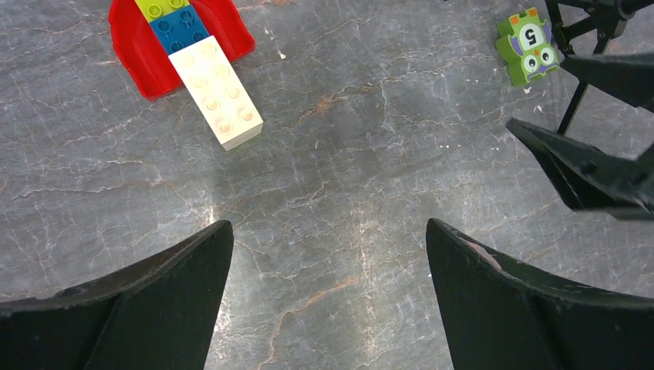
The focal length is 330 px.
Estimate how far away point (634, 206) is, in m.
0.17
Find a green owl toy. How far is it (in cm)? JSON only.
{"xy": [525, 49], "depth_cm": 33.9}
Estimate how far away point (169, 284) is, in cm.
9.1
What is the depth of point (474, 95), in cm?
34.7
